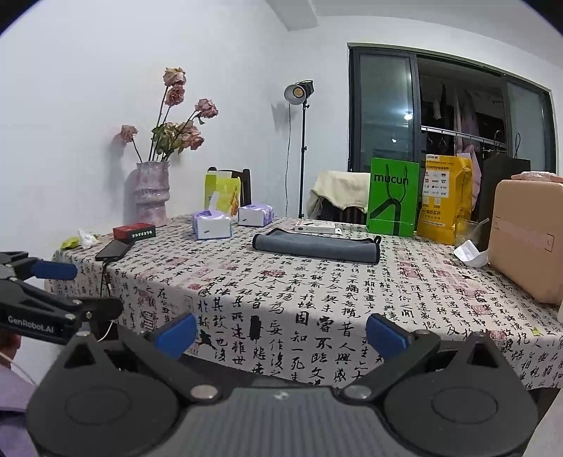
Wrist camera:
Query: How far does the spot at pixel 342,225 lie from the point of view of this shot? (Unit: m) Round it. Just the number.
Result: 1.00
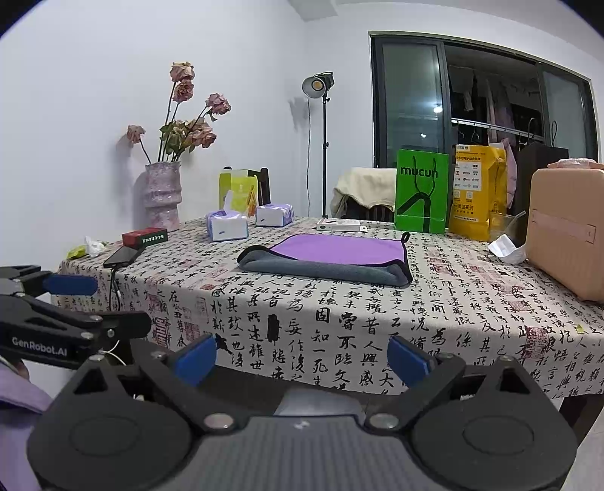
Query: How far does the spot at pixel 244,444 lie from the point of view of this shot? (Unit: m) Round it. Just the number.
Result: 0.05
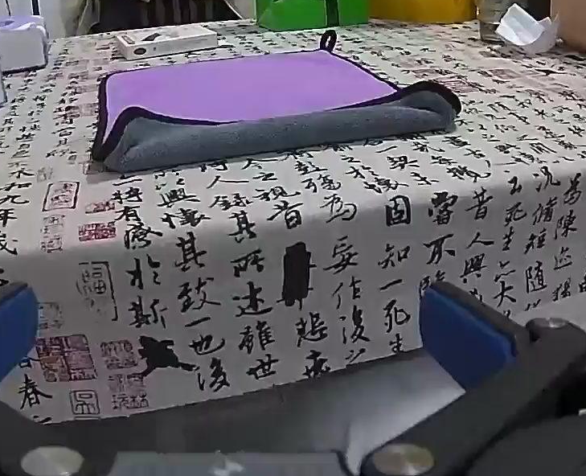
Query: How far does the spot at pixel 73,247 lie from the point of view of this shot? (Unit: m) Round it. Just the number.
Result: 0.32
